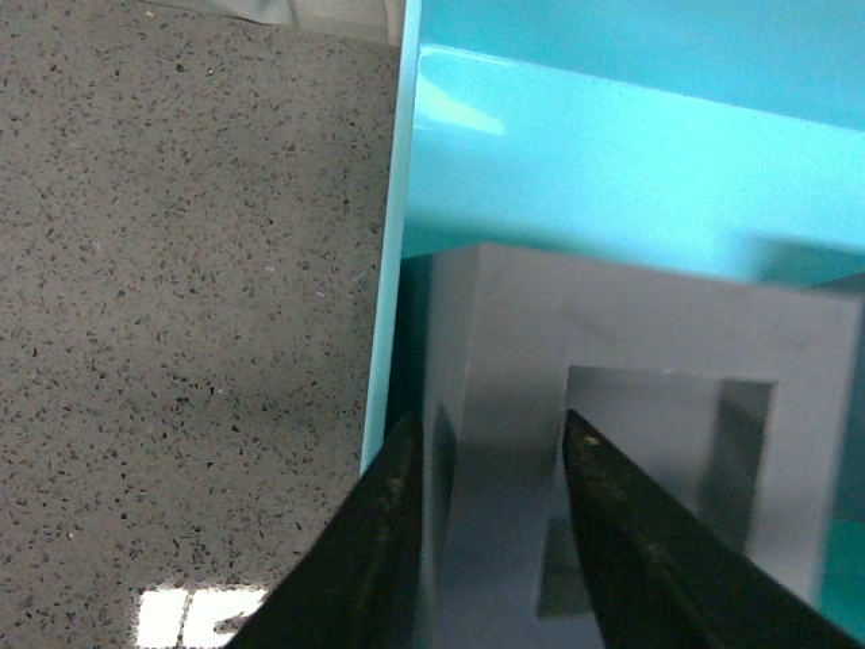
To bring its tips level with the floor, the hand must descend 11.2cm.
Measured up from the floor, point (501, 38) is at 1.8cm.
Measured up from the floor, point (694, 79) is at 1.7cm.
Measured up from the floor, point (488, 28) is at 2.3cm.
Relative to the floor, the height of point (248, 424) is 0.0cm.
